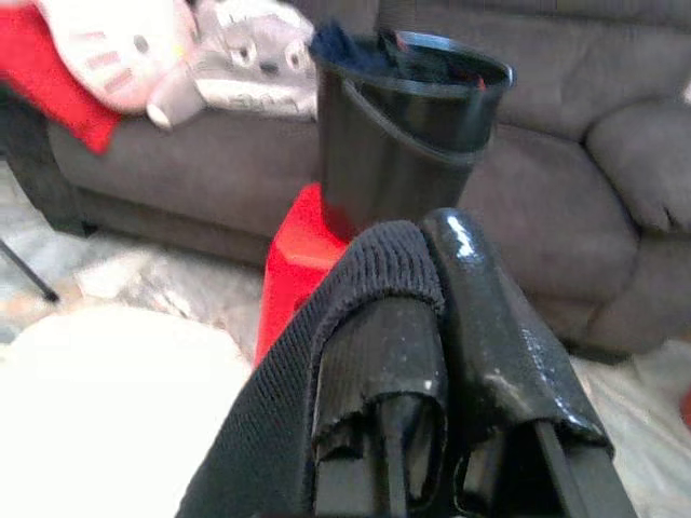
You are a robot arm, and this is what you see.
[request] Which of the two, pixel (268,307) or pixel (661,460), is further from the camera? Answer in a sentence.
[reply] The more distant is pixel (661,460).
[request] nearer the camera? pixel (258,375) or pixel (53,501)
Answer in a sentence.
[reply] It looks like pixel (258,375) is nearer.
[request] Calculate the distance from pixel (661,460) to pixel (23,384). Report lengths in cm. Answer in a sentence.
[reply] That's roughly 139.3 centimetres.
